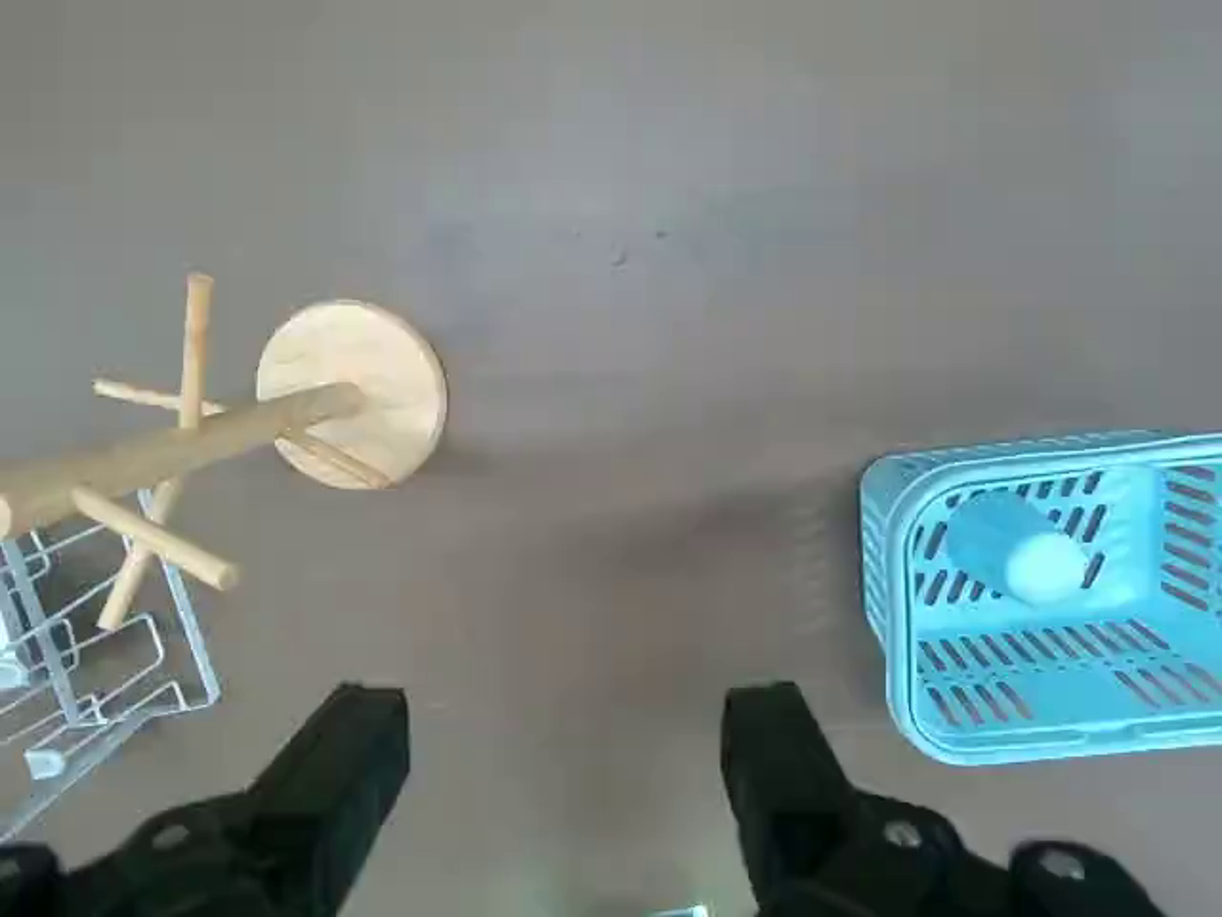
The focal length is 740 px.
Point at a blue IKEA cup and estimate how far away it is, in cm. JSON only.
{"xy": [1018, 554], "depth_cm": 51.5}
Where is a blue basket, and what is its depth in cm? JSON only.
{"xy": [898, 621], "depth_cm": 46.8}
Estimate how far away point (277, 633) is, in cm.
63.8
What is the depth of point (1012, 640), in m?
0.590
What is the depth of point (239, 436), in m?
0.406
